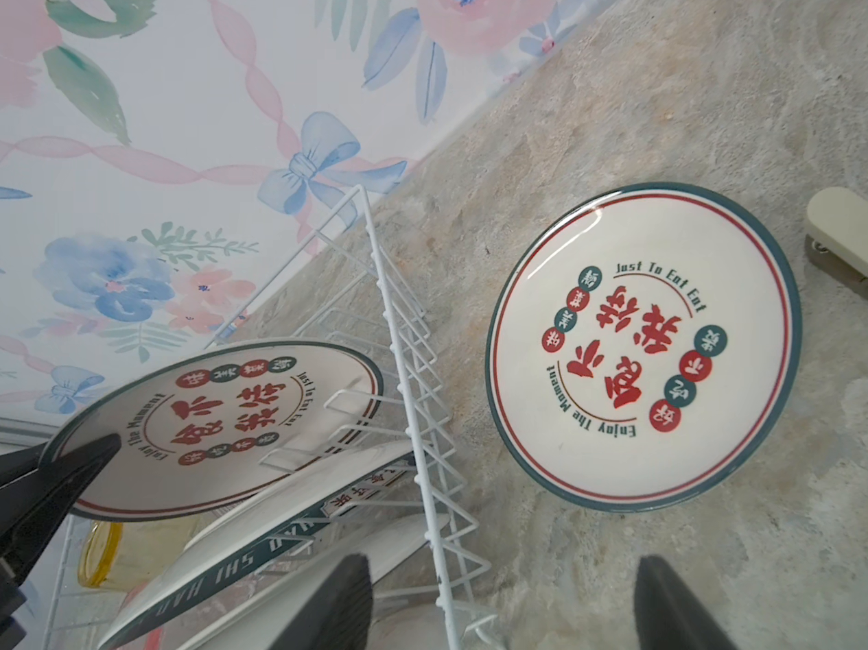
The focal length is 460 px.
Operator: Is the lettered white plate at x=643, y=341 within 30 cm of the gripper fingertips along a straight line?
Robot: yes
Operator: The lettered white plate at x=643, y=341 is fixed in place; which horizontal direction should the rack at x=369, y=319 be shifted to reach it?
Robot: right
Operator: Would the fingertips stop short of being level with the rack at x=369, y=319 if the gripper moved 70 cm the way it points?
Robot: no
